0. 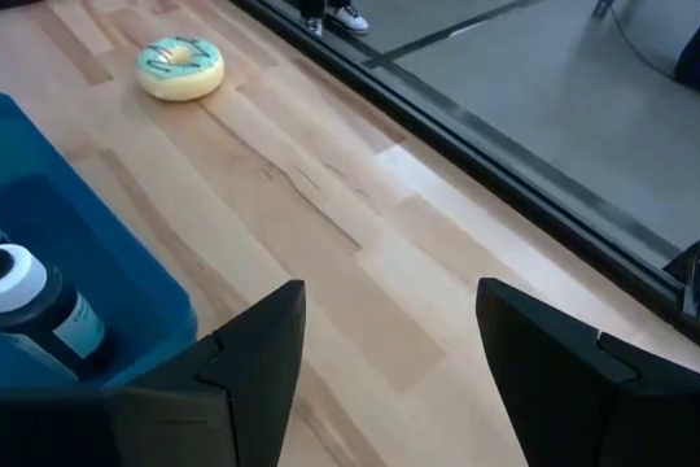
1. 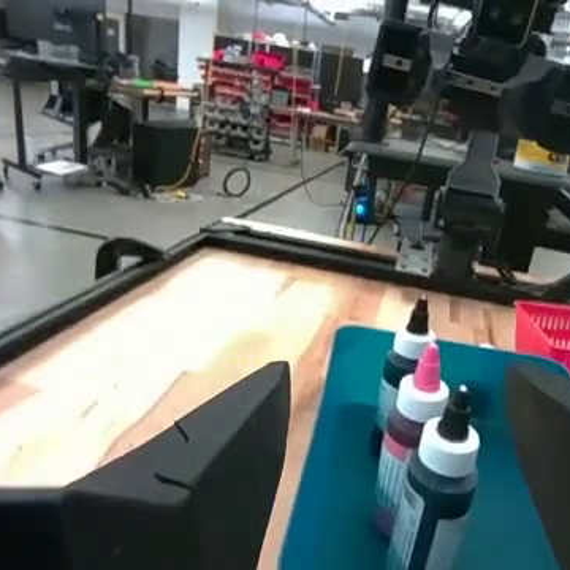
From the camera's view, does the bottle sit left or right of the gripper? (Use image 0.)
left
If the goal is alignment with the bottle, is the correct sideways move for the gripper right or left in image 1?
right
